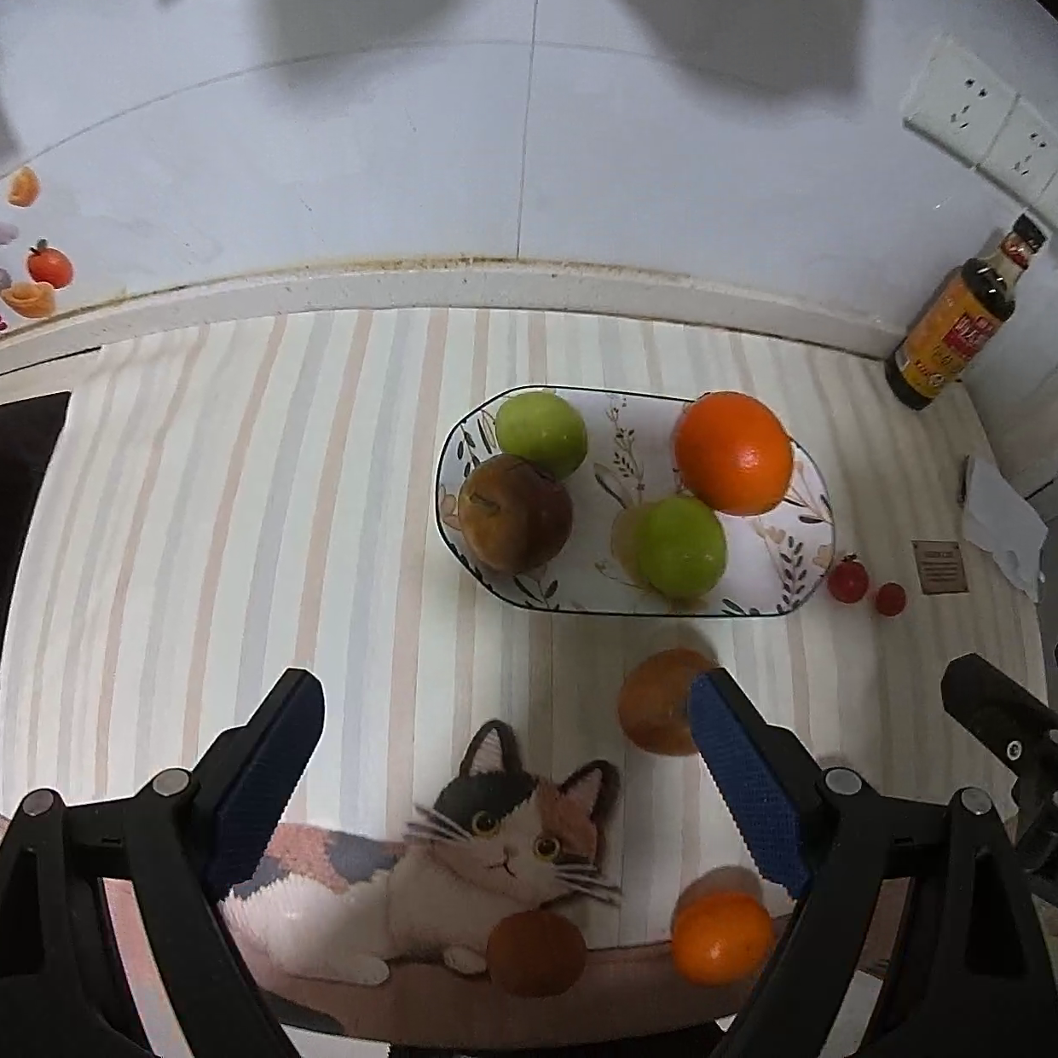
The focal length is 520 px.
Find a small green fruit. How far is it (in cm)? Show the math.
Position in the image: (540, 424)
Endpoints: (500, 407), (586, 451)
Apparent size = sqrt((586 - 500)^2 + (451 - 407)^2) = 97 px
Physical size: about 5.9 cm
Distance = focal length * physical size / apparent size = 520 * 5.9 / 97 = 31.6 cm
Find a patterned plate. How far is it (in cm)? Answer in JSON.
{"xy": [777, 552], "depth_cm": 32.8}
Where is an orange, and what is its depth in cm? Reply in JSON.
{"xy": [734, 452], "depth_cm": 28.5}
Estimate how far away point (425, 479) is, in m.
0.349
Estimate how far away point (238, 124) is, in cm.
23.7
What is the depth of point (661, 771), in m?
0.280
